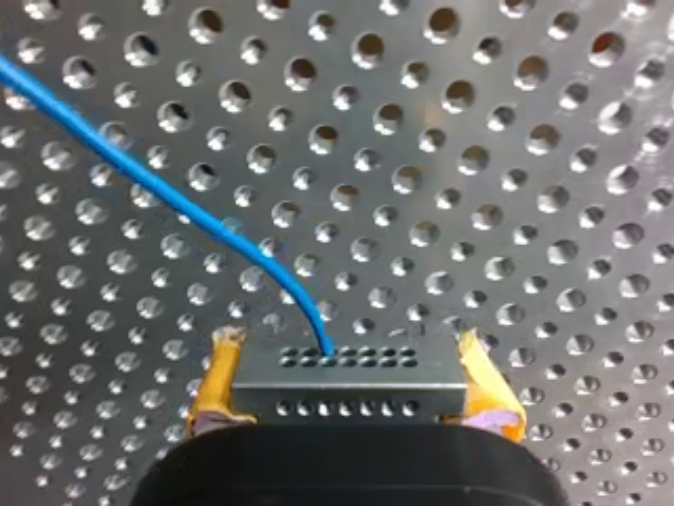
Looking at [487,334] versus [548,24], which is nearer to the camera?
[548,24]

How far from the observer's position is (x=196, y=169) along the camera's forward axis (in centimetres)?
20.0

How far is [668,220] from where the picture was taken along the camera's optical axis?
0.198 metres

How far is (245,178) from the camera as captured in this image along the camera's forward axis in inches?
7.77

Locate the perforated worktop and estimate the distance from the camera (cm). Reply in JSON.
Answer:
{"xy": [569, 159], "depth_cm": 18.9}

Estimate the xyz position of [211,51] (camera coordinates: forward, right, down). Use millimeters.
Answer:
(178, -35, -56)

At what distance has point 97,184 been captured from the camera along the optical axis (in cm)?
20.2

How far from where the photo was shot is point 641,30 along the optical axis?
17.0cm

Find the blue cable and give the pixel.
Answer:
(152, 184)

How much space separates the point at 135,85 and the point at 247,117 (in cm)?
3.3

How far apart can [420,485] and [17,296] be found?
0.197 m

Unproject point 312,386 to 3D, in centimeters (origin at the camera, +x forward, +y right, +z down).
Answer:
(10.8, -0.4, 2.3)

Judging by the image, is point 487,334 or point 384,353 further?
point 487,334

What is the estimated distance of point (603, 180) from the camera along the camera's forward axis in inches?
7.56

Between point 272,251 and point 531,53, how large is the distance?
0.100 metres

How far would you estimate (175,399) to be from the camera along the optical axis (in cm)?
24.9

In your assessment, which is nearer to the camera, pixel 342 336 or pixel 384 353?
pixel 384 353

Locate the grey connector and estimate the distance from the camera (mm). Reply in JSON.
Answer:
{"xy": [344, 384], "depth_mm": 108}

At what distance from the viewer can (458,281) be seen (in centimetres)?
21.3
